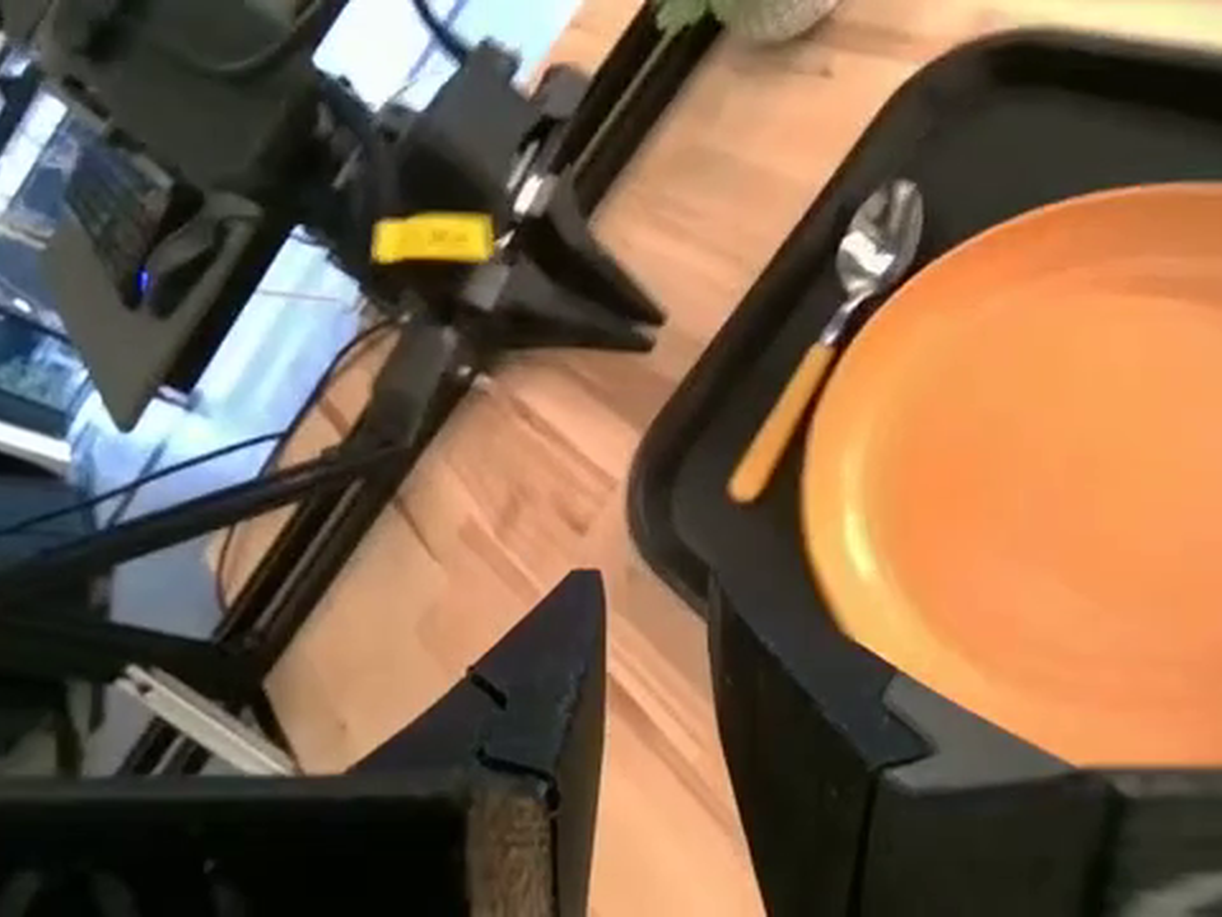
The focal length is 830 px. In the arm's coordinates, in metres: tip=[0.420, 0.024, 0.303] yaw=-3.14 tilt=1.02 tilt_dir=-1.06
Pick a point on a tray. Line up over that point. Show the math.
Tray: at (1047, 115)
Where the gripper would land: (1099, 792)
Gap right in the image: about 0.062 m, ignoring height (the point only appears left of the landing spot because of the viewpoint)
Gap up in the image: about 0.331 m
Image right, in the arm's axes = (cos(yaw), sin(yaw)) = (cos(-3.14), sin(-3.14)) = (-1.000, -0.002)
Image up, in the arm's axes = (-sin(yaw), cos(yaw)) = (0.002, -1.000)
Move = gap right * image right + gap up * image up = 0.062 * (-1.000, -0.002) + 0.331 * (0.002, -1.000) = (-0.061, -0.331) m
Goal = tip + move = (0.420, 0.024) + (-0.061, -0.331) = (0.359, -0.307) m
Distance to move = sqrt((-0.061)^2 + (-0.331)^2) = 0.337 m
Lined up to begin with (within 0.02 m)? 0.337 >= 0.02, so no
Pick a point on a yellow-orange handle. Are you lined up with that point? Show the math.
Yellow-orange handle: at (759, 459)
Where the gripper would land: (1099, 792)
Gap right in the image: about -0.122 m
Gap up in the image: about 0.180 m
Image right, in the arm's axes = (cos(yaw), sin(yaw)) = (cos(-3.14), sin(-3.14)) = (-1.000, -0.002)
Image up, in the arm's axes = (-sin(yaw), cos(yaw)) = (0.002, -1.000)
Move = gap right * image right + gap up * image up = -0.122 * (-1.000, -0.002) + 0.180 * (0.002, -1.000) = (0.122, -0.180) m
Goal = tip + move = (0.420, 0.024) + (0.122, -0.180) = (0.542, -0.156) m
Distance to move = sqrt(0.122^2 + (-0.180)^2) = 0.217 m
Lined up (within 0.02 m)? 0.217 >= 0.02, so no
